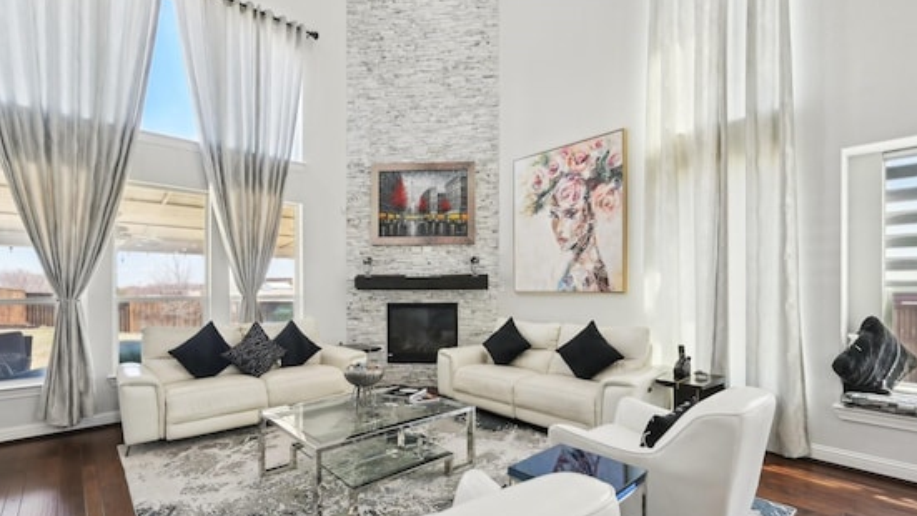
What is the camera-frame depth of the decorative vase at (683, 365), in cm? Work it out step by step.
Edges: (682, 344), (681, 380)
Real size parallel to the image plane ≈ 29.7 cm
Size in the image = √((682 − 681)² + (380 − 344)²) = 36 px
Focal length ≈ 450 px
Depth = focal length × real size / size in the image = 450 × 29.7 / 36 = 371.2 cm
